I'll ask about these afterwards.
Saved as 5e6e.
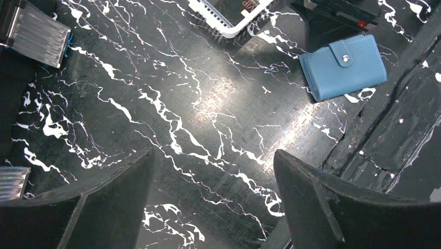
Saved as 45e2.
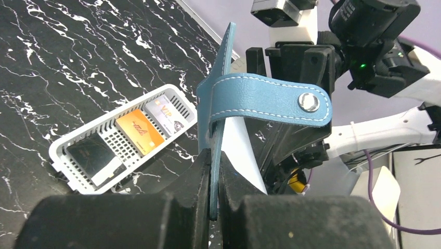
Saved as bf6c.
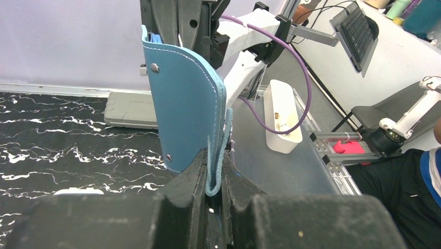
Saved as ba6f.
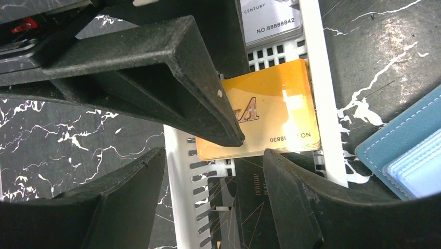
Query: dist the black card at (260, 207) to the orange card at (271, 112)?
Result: approximately 67 millimeters
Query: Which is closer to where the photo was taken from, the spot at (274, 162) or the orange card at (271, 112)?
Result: the spot at (274, 162)
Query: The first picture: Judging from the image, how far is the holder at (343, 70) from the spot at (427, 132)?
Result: approximately 159 millimeters
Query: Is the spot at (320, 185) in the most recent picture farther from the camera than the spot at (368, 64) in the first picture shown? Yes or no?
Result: no
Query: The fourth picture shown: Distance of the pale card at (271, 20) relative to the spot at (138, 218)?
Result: approximately 142 millimeters
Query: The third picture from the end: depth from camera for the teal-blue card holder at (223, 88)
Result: approximately 105 millimeters
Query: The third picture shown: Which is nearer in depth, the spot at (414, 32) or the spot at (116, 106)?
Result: the spot at (116, 106)
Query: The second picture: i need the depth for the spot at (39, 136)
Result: approximately 358 millimeters
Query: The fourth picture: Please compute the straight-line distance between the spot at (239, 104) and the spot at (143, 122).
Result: approximately 112 millimeters
